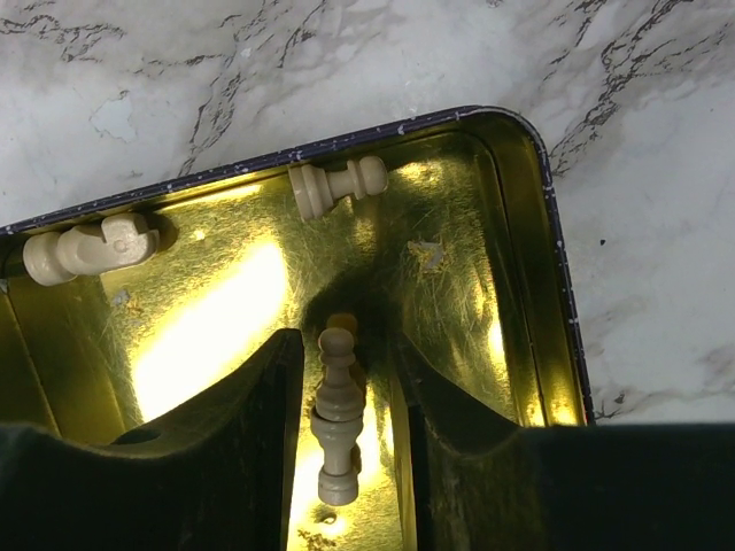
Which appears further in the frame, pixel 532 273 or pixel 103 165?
pixel 103 165

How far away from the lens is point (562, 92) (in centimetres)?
15.3

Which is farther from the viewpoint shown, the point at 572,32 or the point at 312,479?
the point at 312,479

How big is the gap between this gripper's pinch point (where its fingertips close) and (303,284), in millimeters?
29

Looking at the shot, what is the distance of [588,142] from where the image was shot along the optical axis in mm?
155

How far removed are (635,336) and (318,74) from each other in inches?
5.26

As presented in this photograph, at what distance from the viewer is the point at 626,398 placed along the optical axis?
170mm

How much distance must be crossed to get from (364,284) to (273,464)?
7.9cm

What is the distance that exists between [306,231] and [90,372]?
9.2 centimetres

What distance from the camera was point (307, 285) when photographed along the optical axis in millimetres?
167

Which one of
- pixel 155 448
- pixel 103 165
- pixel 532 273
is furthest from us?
pixel 103 165

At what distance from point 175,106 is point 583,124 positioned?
129mm

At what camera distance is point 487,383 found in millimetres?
168

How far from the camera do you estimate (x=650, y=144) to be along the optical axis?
0.15m

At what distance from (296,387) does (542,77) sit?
0.12 metres

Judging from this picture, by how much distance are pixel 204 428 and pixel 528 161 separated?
0.09m

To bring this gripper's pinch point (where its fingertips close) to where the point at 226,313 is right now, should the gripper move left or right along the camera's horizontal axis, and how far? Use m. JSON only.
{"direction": "left", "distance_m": 0.041}

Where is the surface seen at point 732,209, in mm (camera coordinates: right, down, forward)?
(114, -21, 157)

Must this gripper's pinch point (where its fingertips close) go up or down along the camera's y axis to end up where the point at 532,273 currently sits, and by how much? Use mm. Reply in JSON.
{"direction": "up", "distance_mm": 20}

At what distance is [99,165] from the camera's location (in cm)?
16.4

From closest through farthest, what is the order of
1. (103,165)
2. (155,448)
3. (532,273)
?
(155,448) < (532,273) < (103,165)

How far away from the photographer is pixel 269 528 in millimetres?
92

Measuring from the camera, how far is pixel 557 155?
0.512 feet

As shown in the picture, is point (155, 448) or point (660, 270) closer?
point (155, 448)

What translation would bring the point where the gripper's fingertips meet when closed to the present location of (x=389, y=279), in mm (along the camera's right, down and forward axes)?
(14, -18, 15)

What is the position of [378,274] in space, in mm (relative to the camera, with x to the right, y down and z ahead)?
(3, 0, 165)

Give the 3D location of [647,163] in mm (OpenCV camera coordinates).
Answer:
(87, -35, 155)
